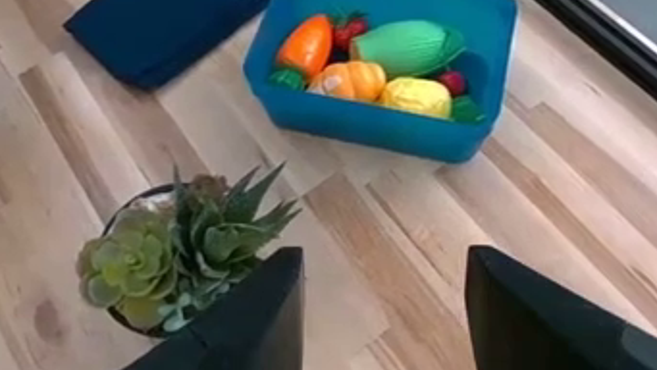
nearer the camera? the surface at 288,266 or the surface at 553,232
surface at 288,266

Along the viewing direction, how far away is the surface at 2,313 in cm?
45.0

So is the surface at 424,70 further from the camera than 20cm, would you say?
yes

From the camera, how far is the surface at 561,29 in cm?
53.3

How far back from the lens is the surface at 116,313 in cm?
38.3

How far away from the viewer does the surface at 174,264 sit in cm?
37.3

